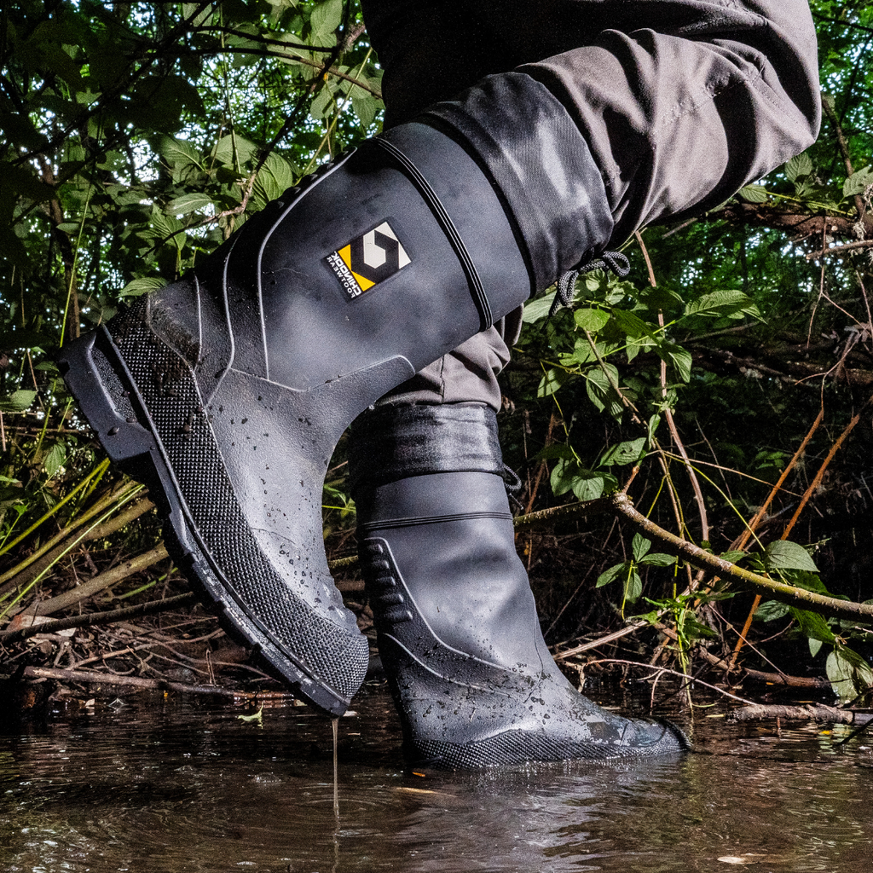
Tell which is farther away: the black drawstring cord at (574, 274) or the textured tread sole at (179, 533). The black drawstring cord.
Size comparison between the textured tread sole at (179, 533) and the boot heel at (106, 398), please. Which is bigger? The textured tread sole.
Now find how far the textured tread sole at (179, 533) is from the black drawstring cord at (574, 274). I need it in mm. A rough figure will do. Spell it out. Three hundred eighty-nine millimetres.
